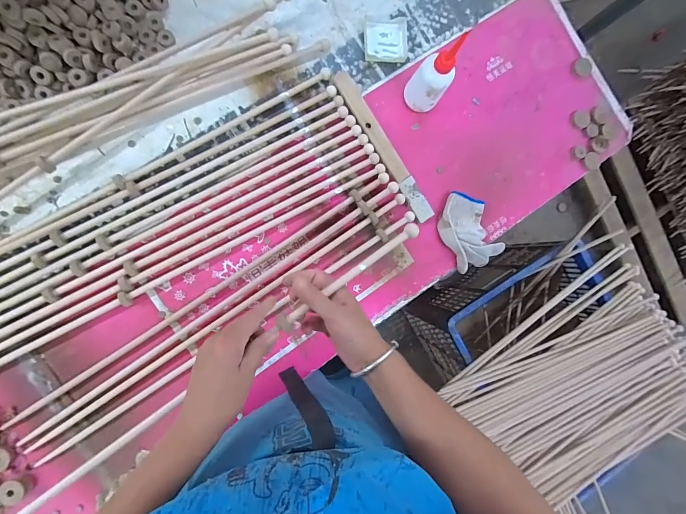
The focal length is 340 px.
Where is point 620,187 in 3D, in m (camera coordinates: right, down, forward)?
(1.075, -0.270, 1.299)

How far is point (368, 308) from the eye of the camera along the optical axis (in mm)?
592

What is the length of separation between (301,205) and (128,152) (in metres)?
0.287

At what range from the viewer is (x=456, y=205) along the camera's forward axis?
605 mm

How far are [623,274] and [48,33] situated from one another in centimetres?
135.7

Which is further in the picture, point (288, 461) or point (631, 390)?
point (631, 390)

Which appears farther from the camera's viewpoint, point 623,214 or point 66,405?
point 623,214

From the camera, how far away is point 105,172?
1.738 feet

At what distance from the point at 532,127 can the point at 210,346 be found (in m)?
0.677

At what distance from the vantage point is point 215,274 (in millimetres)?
558

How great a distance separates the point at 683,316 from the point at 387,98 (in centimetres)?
156.9

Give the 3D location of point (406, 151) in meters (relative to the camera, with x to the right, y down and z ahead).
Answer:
(0.117, -0.194, 0.618)

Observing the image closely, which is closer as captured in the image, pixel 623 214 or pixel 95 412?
pixel 95 412

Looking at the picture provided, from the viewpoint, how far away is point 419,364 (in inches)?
51.81

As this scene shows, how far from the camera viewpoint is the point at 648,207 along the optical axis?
127.4cm

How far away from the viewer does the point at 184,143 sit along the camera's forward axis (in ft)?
1.811

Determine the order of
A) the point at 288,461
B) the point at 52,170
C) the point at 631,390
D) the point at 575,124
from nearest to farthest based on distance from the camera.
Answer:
the point at 288,461
the point at 52,170
the point at 575,124
the point at 631,390

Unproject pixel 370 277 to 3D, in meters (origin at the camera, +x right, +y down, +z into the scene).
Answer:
(0.049, 0.036, 0.598)

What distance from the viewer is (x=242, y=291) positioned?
0.560 m

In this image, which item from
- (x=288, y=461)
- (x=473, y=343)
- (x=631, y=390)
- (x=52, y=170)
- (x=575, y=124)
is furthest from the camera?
(x=473, y=343)

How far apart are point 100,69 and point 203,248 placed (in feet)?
1.016

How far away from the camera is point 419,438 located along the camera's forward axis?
0.343 metres

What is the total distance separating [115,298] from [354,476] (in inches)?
18.50
